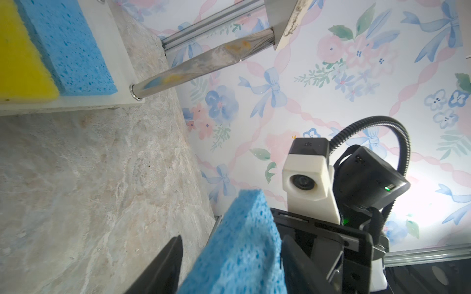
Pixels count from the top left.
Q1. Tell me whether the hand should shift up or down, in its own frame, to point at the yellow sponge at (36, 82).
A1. Up.

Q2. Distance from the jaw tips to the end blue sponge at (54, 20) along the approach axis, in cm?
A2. 18.0 centimeters.

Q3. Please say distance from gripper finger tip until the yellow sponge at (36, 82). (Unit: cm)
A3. 23.0 centimeters.

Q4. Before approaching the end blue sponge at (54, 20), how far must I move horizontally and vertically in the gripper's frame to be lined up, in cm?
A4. Left 20.5 centimeters, up 12.9 centimeters.

